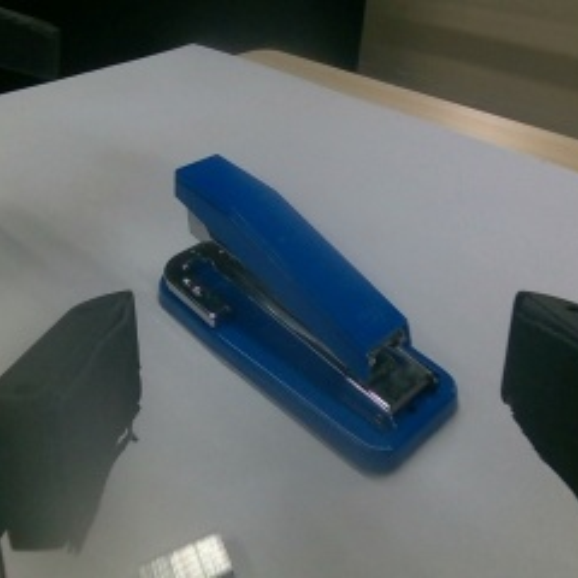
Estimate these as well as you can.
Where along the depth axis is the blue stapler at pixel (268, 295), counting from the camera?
Maybe 203 mm.
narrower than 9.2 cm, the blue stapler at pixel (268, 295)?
yep
